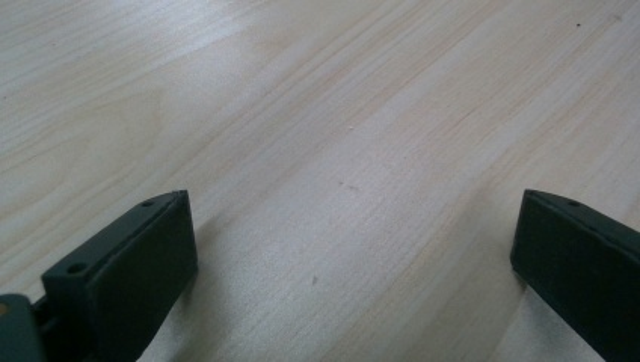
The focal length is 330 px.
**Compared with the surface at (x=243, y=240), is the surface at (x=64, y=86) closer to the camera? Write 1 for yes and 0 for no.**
0

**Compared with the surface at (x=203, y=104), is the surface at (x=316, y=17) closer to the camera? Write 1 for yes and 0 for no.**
0

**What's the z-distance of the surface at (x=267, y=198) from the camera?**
10.8 centimetres.

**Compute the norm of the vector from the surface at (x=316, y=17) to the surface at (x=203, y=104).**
6.6 centimetres.

